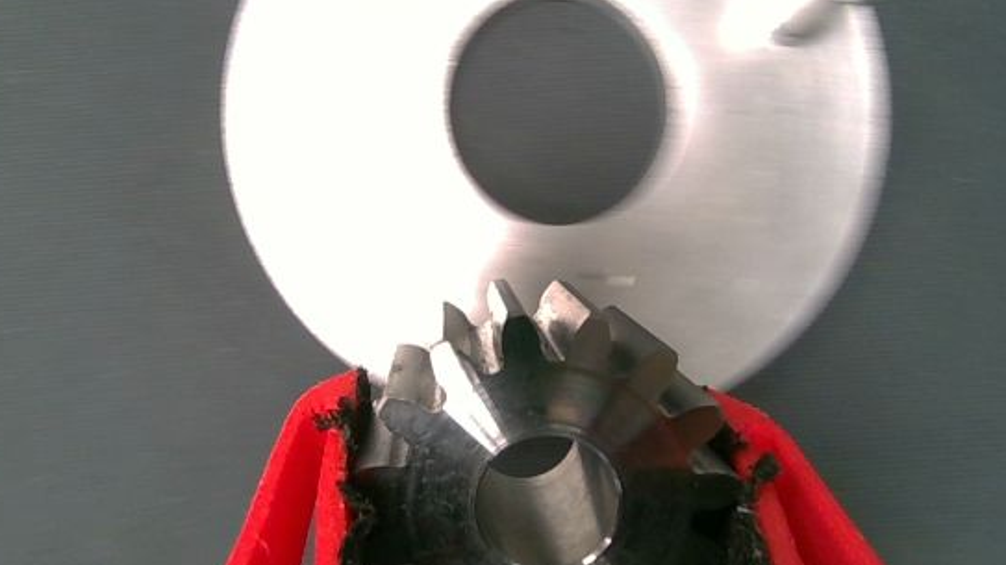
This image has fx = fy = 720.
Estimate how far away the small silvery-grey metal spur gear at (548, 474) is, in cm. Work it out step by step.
Actual size ≈ 4.0 cm
Edges: (358, 474), (734, 474)
Size in pixels = 734 − 358 = 376 px
Distance from the camera = focal length × actual size ÷ size in pixels = 720 × 4.0 ÷ 376 = 7.7 cm
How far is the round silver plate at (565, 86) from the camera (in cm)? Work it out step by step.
Actual size ≈ 13.7 cm
Edges: (227, 79), (884, 93)
Size in pixels = √((884 − 227)² + (93 − 79)²) = 657 px
Distance from the camera = focal length × actual size ÷ size in pixels = 720 × 13.7 ÷ 657 = 15.0 cm
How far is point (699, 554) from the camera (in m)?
0.079
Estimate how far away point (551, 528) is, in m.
0.076
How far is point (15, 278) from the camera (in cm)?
15.4
